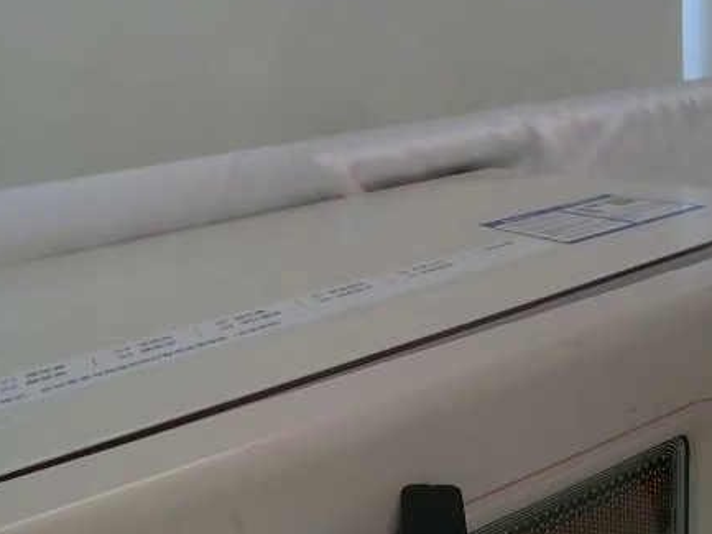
Query: If I'm looking through this camera, how far away is pixel x=161, y=25? Use centimeters.
Result: approximately 51.0 centimetres
Query: What's the distance from my viewpoint to pixel x=622, y=38? Use centimeters.
Result: approximately 77.9 centimetres
Query: How far off is pixel x=161, y=531 from whoever took this picture? Use centimeters.
Result: approximately 15.9 centimetres
Query: How much more distant than pixel x=709, y=219 is pixel x=411, y=9? Use centimeters.
Result: approximately 33.7 centimetres
